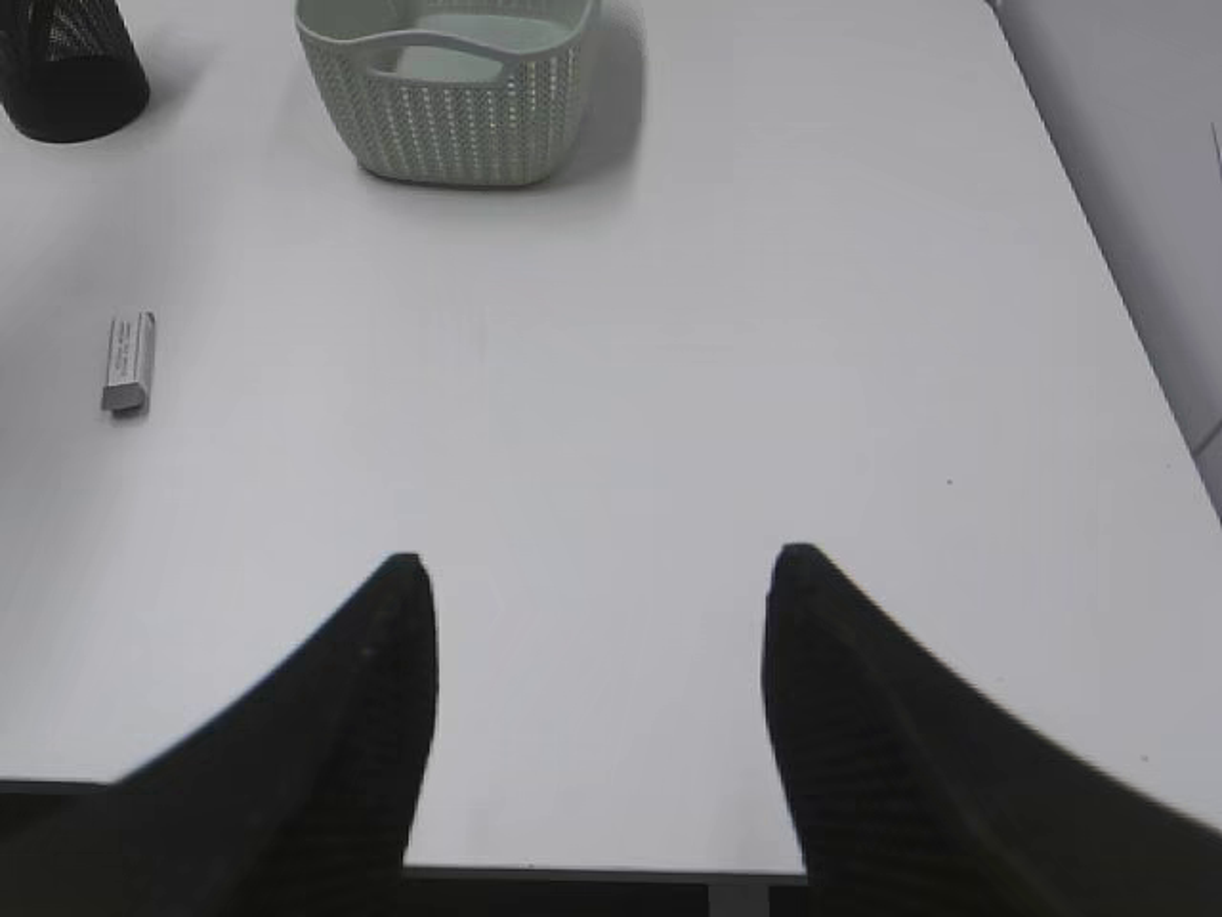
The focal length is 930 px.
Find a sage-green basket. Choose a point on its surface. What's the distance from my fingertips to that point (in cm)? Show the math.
Where the fingertips would meet: at (606, 620), depth ≈ 12.1 cm
Sage-green basket: at (449, 86), depth ≈ 45.6 cm
Ahead = object depth − fingertip depth = 45.6 − 12.1 = 33.5 cm
Right of the fingertips ≈ -7.9 cm
Down from the fingertips ≈ -18.9 cm
Total distance = √(ahead² + right² + down²) = √(33.5² + (-7.9)² + (-18.9)²) = 39.3 cm
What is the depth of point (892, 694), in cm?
8.4
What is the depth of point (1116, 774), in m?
0.330
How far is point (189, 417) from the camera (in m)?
0.415
